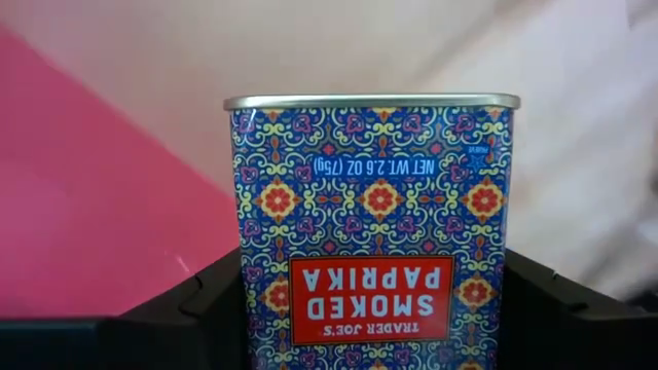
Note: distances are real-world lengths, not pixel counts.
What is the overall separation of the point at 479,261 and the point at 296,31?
12.5cm

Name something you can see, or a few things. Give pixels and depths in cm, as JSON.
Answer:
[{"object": "smoked paprika tin", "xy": [375, 222], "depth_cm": 7.0}]

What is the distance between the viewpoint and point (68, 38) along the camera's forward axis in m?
0.133

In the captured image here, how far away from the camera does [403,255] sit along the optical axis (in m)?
0.071

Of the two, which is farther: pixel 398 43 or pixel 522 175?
pixel 522 175

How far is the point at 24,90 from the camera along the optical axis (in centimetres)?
13.9

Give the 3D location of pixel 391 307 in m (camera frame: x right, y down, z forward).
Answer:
(0.013, 0.026, 0.073)

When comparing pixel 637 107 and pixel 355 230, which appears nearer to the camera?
pixel 355 230

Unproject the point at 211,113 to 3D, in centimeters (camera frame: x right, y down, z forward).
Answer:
(-5.9, -3.7, 16.1)

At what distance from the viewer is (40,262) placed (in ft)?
0.609

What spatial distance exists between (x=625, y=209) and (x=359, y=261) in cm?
31.6

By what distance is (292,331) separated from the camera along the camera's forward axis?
7.4 centimetres

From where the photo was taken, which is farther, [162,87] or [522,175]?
[522,175]

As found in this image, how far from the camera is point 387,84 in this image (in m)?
0.172

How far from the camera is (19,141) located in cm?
15.0

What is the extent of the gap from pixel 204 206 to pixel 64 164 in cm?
6.8

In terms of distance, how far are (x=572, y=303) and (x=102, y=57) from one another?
179mm

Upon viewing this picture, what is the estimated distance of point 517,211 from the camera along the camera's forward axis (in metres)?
0.249
